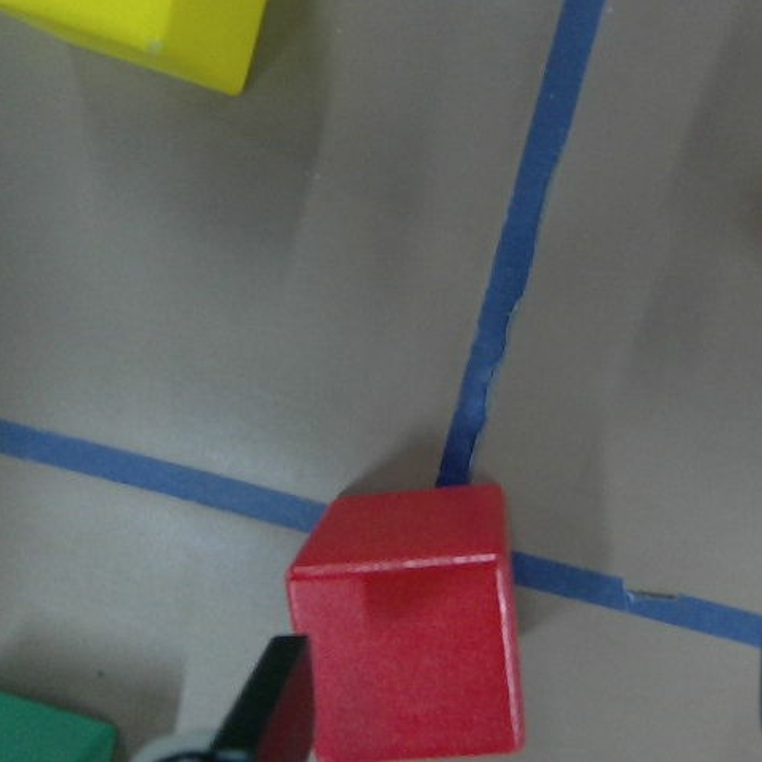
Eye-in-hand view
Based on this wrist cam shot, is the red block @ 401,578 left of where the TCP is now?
Yep.
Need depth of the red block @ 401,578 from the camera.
About 6.3 inches.
